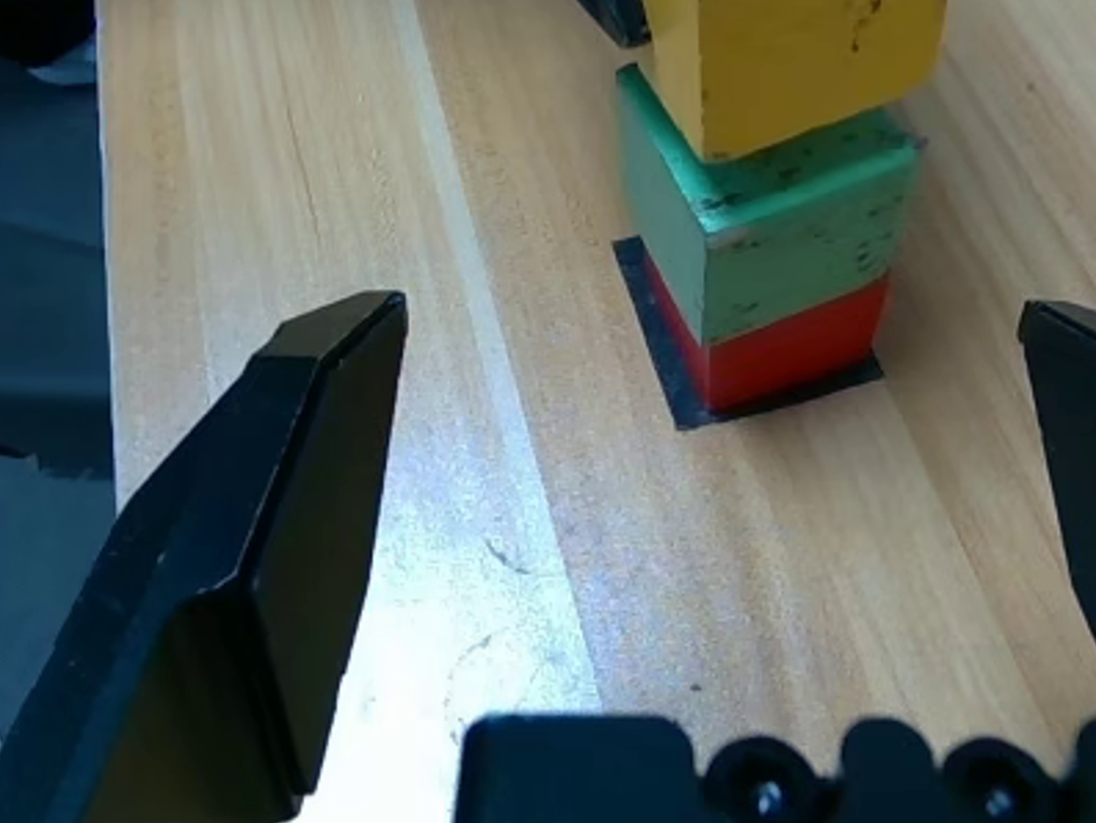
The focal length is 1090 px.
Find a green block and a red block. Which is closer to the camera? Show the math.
Green block: pixel (757, 238), depth ≈ 19.2 cm
Red block: pixel (824, 338), depth ≈ 23.2 cm
Comparison: 19.2 < 23.2
Closer: green block
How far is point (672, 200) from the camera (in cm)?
20.1
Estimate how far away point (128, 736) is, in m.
0.069
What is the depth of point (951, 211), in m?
0.269
